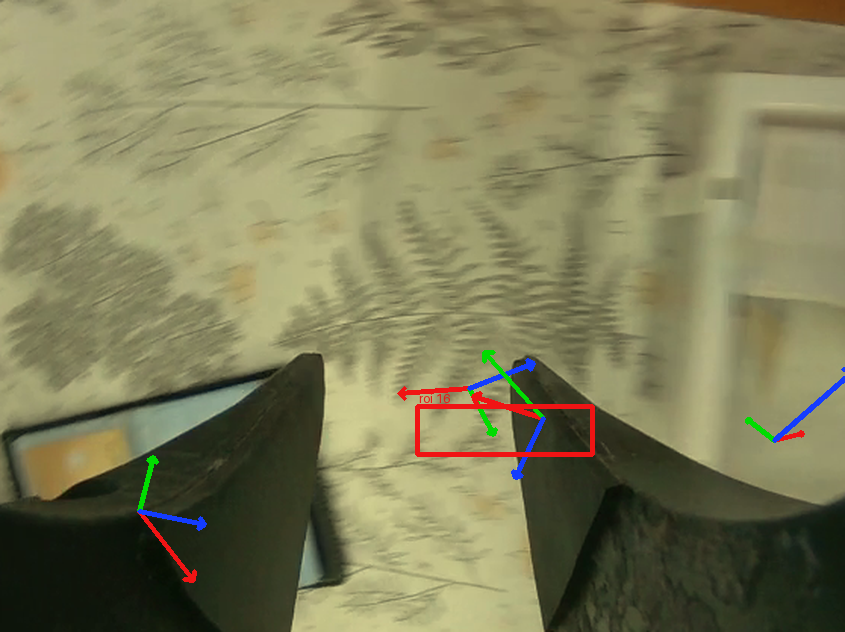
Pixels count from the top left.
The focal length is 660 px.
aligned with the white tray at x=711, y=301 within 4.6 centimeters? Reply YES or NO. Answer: NO
